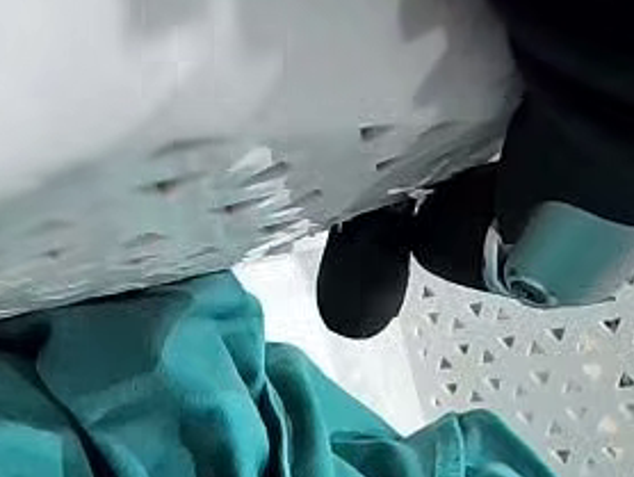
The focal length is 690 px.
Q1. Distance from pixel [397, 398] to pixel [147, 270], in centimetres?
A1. 20.0

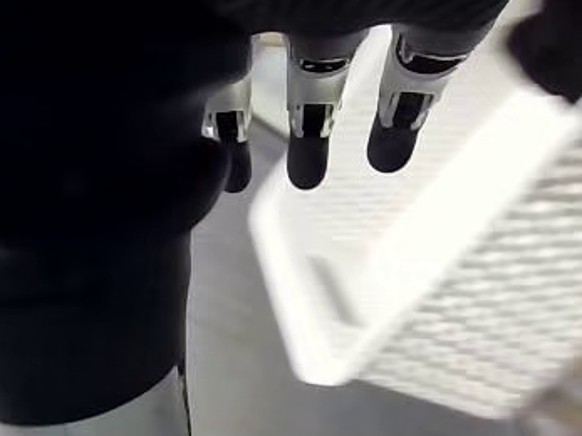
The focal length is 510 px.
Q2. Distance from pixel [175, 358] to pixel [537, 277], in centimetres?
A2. 27.0

